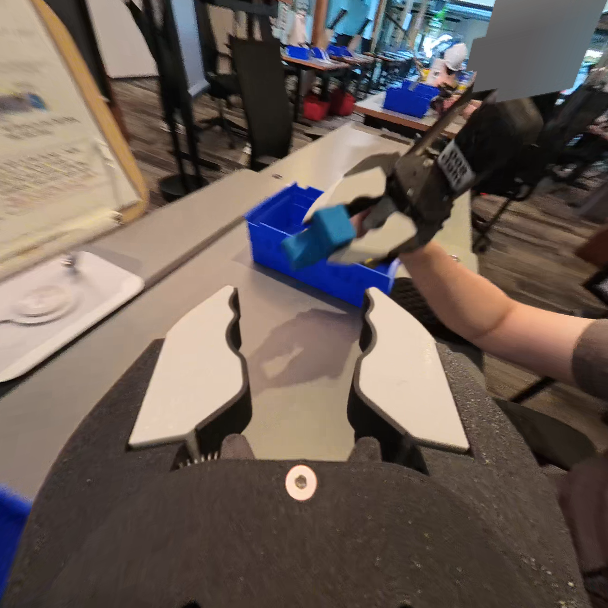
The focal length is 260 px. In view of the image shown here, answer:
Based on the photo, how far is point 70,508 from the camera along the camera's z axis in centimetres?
4.8

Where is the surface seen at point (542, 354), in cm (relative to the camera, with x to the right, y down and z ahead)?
(34.5, 7.3, 36.9)

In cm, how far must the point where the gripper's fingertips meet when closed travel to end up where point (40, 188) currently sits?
33.8

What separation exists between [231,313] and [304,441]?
0.28m

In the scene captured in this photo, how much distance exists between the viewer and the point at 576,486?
1.093 feet

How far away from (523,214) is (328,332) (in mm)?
3625

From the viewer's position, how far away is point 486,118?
18.5 cm

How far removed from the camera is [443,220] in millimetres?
253

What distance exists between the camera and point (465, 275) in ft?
1.29

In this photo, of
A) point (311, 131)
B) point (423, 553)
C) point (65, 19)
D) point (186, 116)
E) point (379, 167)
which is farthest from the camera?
point (311, 131)

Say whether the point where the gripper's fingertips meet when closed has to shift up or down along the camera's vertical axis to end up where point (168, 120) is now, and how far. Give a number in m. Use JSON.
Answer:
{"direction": "up", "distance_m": 1.195}

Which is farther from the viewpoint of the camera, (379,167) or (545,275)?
(545,275)

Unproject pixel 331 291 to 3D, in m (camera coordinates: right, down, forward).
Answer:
(0.053, -0.025, 0.499)

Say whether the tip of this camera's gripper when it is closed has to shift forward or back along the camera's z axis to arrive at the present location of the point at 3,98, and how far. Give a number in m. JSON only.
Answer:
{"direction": "forward", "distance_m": 0.103}

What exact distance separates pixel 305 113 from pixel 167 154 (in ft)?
9.06

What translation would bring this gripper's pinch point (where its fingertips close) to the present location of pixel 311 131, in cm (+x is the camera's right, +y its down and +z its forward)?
(4.7, -106.8, 144.7)

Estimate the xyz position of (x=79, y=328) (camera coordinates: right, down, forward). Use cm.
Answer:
(-32.5, 3.6, 37.0)

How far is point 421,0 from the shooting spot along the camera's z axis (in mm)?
4408

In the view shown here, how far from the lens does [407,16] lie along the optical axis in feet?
15.29

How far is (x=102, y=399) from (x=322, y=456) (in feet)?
1.00

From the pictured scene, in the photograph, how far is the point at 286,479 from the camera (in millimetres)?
50

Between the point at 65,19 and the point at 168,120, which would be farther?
the point at 168,120

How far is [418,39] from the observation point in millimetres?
4571

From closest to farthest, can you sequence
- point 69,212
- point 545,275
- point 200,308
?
1. point 200,308
2. point 69,212
3. point 545,275

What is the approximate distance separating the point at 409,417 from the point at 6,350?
19.48 inches

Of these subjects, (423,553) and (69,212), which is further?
(69,212)

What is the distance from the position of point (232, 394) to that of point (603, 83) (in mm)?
2595
